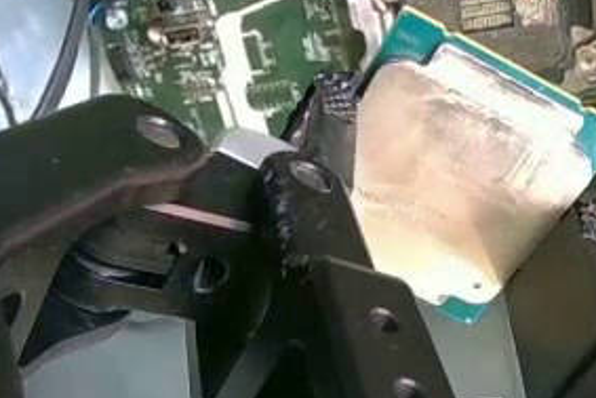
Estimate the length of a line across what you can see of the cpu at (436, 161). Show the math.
Real size ~ 4.0 cm
Edge pixels: (357, 115), (548, 226)
Size in the image = sqrt((548 - 357)**2 + (226 - 115)**2) = 221 px
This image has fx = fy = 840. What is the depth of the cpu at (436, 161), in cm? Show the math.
Distance = focal length * real size / size in the image = 840 * 4.0 / 221 = 15.2 cm
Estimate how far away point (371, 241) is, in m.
0.15
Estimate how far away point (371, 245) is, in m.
0.15
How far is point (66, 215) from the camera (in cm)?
8.4
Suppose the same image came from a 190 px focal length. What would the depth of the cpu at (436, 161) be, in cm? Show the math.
Distance = focal length * real size / size in the image = 190 * 4.0 / 221 = 3.4 cm
